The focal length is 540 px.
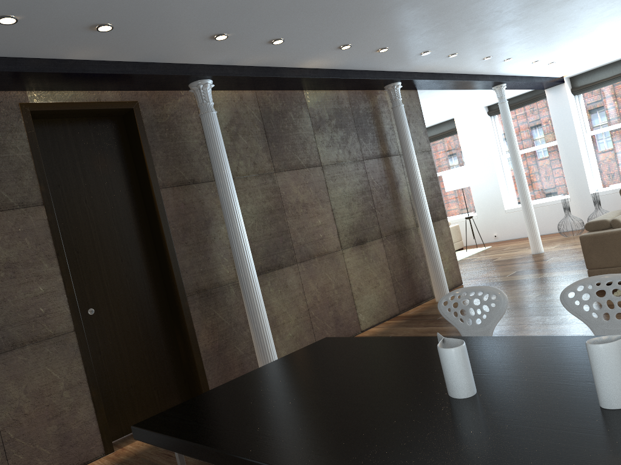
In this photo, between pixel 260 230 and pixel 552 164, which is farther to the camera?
pixel 552 164

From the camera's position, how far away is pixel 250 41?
14.9ft

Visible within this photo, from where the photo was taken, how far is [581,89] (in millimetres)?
10449

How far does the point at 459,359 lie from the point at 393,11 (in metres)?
3.73

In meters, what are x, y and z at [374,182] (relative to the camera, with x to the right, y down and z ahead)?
(0.81, -0.64, 6.83)

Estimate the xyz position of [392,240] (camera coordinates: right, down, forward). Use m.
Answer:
(1.06, 0.10, 6.91)

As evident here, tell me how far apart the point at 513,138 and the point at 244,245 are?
19.4 feet

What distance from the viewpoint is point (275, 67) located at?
5.39 m

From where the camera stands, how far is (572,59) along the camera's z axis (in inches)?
347

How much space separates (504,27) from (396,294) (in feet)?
11.0

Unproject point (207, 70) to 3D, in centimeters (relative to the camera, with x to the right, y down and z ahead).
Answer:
(-93, -146, 483)

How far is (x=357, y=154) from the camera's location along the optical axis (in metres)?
6.69

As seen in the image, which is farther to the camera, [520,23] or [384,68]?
[384,68]

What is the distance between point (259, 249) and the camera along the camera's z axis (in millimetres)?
5461

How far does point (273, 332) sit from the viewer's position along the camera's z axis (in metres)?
5.42

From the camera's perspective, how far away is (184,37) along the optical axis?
162 inches

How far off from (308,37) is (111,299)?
2.87 metres

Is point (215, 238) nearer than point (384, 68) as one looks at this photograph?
Yes

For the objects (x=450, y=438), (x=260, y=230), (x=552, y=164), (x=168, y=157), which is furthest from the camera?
(x=552, y=164)

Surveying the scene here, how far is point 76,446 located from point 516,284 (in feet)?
17.6

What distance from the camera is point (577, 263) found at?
735 centimetres

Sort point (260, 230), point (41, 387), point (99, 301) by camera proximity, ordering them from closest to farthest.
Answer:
1. point (41, 387)
2. point (99, 301)
3. point (260, 230)

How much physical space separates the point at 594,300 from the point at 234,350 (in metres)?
3.40
